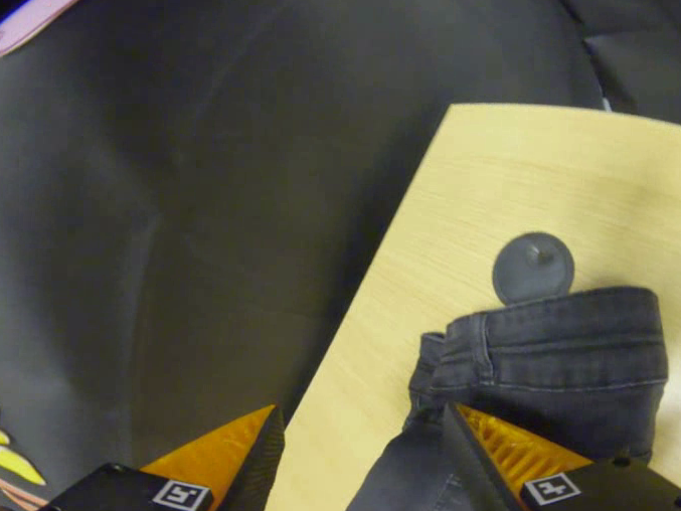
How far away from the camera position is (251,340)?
0.27 m

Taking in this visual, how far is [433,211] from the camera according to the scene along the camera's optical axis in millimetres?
269

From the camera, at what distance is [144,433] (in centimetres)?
21.4

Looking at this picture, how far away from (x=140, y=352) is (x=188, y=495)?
180 millimetres

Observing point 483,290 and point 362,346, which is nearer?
point 483,290

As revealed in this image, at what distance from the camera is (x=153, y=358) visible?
0.21 metres

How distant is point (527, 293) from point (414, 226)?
0.423 ft

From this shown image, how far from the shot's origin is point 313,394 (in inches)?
12.27

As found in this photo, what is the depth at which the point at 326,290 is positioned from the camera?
0.30m

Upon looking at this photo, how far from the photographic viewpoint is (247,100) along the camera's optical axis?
0.20 metres

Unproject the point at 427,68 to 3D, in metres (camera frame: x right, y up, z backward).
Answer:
(0.083, 0.217, -0.267)

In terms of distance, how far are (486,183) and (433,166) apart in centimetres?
7.1

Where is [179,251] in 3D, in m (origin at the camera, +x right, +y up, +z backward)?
(-0.111, 0.005, -0.203)

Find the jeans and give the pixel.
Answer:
(548, 363)

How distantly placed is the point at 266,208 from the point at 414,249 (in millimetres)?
129

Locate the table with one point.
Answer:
(679, 202)

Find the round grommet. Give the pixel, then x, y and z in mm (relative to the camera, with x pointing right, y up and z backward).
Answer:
[533,268], at (122, -7, -178)

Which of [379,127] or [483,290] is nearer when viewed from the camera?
[483,290]

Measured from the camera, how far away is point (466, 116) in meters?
0.28
